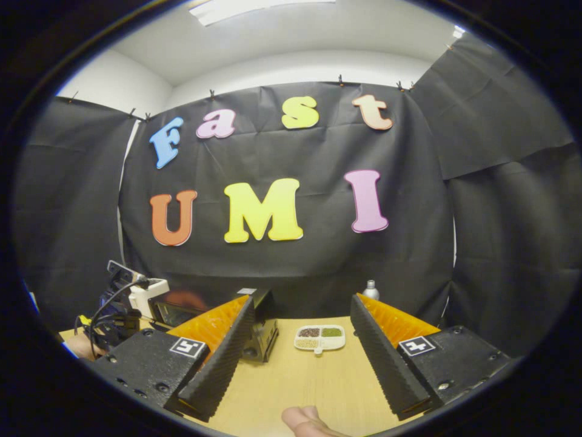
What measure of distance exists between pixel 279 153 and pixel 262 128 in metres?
0.19

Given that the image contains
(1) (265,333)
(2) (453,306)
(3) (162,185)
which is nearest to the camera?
(1) (265,333)

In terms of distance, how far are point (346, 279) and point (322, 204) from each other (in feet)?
1.24

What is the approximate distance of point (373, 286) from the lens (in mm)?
600

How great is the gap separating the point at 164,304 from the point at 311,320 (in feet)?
1.80

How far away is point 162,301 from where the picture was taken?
43.3cm

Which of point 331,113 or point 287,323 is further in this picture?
point 331,113

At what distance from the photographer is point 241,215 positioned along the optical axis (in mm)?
842

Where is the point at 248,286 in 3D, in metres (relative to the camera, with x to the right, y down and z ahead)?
(-0.190, 0.335, 0.796)

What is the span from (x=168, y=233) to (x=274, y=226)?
1.857 ft

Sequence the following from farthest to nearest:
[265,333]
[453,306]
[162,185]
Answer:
1. [162,185]
2. [453,306]
3. [265,333]

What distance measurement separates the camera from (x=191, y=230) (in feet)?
2.79

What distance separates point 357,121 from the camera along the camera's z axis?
33.21 inches

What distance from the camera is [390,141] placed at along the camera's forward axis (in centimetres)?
80.5

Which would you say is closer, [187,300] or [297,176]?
[187,300]

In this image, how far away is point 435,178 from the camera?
2.513ft

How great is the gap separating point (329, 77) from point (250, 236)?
1241 mm

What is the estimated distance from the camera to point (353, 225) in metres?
0.79

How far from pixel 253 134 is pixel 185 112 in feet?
1.78

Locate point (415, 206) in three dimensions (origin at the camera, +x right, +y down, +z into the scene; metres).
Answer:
(0.576, -0.066, 0.772)

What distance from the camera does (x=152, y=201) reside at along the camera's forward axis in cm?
86.2

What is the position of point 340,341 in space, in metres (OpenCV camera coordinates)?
(0.147, 0.426, 0.472)

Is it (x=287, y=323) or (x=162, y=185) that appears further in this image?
(x=162, y=185)
